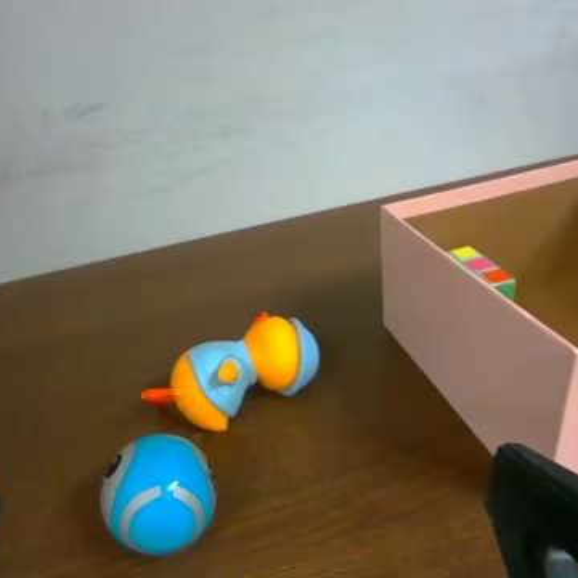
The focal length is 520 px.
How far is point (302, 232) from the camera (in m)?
0.60
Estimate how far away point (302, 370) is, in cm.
34.7
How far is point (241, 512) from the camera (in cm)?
29.2
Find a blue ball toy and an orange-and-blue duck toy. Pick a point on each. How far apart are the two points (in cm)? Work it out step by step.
Blue ball toy: at (156, 487), depth ~ 24.9 cm
Orange-and-blue duck toy: at (270, 360), depth ~ 34.6 cm
Offset across the image ~ 7.6 cm
Depth offset = 34.6 - 24.9 = 9.7 cm
Total distance = sqrt(offset across the image**2 + depth offset**2) = sqrt(7.6**2 + 9.7**2) = 12.3 cm
